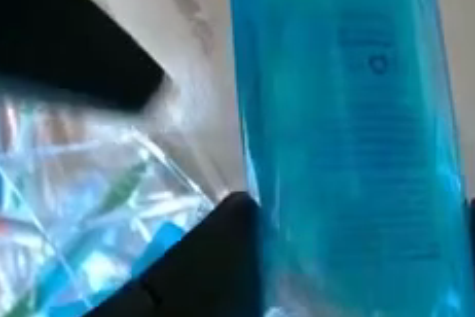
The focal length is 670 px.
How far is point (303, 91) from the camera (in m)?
0.103
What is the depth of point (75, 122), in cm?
40.6
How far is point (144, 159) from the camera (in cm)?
35.4
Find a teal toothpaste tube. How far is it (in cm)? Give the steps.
Pixel: (350, 138)
Endpoints: (261, 211), (464, 190)
Size in the image = sqrt((464 - 261)^2 + (211 - 190)^2) = 204 px
Real size: about 3.2 cm
Distance = focal length * real size / size in the image = 670 * 3.2 / 204 = 10.5 cm
